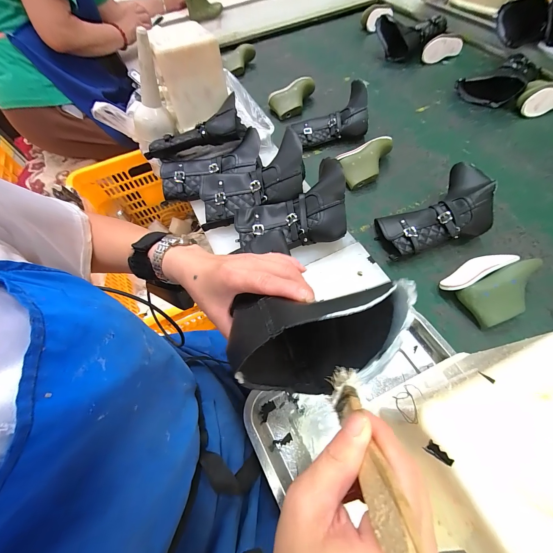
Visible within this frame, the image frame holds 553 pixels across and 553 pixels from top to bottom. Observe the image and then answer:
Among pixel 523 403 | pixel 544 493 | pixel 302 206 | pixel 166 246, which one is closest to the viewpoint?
pixel 544 493

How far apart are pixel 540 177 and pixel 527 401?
0.68m

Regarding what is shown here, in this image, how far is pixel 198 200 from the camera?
526 millimetres

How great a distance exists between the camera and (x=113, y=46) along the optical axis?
2.579ft

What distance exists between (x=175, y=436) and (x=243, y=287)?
14.3cm

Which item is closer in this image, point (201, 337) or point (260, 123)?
point (201, 337)

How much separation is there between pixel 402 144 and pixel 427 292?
43.3 centimetres

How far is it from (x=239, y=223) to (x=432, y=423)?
0.38 m

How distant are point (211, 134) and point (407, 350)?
54.5 centimetres

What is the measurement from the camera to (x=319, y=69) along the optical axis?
42.05 inches

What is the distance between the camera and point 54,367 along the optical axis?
121mm

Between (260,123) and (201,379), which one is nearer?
(201,379)

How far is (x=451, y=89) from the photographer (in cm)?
78.5

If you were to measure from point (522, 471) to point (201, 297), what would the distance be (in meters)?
0.27

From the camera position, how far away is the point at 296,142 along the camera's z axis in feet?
1.55

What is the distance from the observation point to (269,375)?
21.5cm

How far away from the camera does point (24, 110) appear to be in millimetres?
740

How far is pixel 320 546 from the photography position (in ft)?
0.35

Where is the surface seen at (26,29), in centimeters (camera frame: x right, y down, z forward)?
(-65.5, -64.4, 66.5)

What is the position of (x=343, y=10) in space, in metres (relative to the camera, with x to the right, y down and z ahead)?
(0.293, -1.169, 1.136)

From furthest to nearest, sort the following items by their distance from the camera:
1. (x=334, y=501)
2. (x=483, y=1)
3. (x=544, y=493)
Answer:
(x=483, y=1) > (x=544, y=493) > (x=334, y=501)

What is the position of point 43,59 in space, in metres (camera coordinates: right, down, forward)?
(-0.638, -0.592, 0.695)

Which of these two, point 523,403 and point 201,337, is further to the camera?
point 201,337
